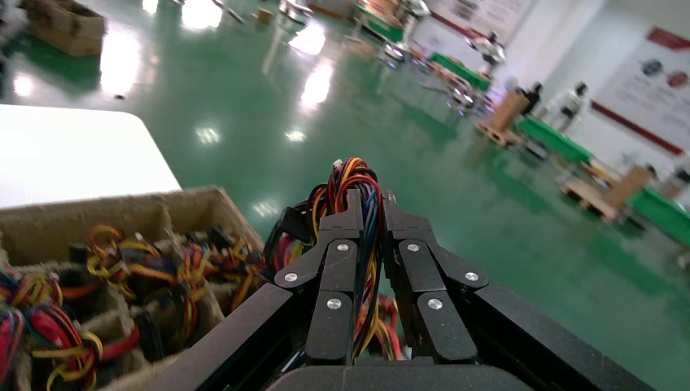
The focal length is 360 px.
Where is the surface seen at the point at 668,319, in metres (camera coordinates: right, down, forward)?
(3.466, 1.304, 3.808)

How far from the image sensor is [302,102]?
3.861 meters

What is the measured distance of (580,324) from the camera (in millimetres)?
2903

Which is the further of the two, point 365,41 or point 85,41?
point 365,41

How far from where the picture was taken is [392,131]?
4.477 m

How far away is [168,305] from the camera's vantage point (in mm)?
434

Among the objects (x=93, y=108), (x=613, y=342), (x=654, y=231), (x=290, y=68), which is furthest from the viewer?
(x=654, y=231)

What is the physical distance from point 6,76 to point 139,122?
1.733 metres

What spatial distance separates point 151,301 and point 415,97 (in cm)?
647.5

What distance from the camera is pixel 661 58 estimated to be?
267.81 inches

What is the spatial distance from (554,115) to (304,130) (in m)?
6.041

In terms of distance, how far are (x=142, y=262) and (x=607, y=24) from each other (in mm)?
9371

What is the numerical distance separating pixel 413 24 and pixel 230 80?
253.79 inches

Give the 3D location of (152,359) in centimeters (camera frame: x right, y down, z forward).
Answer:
(-22.1, 18.1, 39.7)

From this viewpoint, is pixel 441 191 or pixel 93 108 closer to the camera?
pixel 93 108

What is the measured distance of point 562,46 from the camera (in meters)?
7.393

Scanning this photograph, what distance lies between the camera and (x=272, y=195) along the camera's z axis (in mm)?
2374

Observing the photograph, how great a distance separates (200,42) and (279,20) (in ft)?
9.490

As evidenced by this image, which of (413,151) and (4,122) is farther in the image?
(413,151)

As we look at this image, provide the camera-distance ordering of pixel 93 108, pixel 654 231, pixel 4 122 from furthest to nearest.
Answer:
1. pixel 654 231
2. pixel 93 108
3. pixel 4 122

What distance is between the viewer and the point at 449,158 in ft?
15.321

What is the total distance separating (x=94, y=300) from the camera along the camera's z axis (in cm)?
42.1

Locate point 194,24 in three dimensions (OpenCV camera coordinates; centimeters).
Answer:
(-183.7, -208.8, 421.9)
